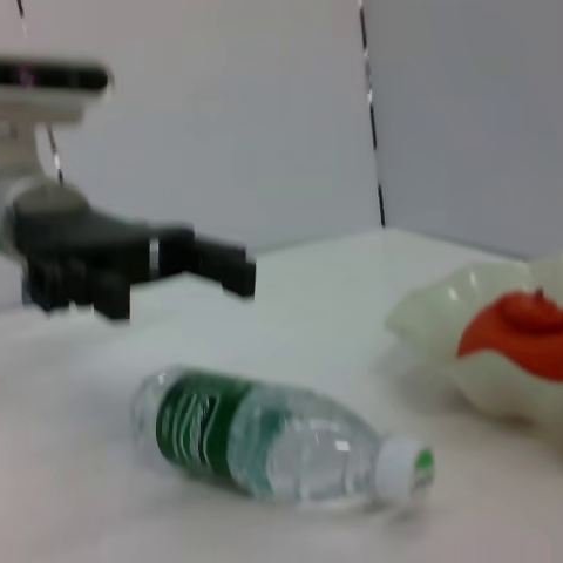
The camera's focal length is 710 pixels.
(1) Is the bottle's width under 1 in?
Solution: No.
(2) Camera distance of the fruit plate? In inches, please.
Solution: 20.0
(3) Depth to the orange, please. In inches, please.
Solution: 16.9
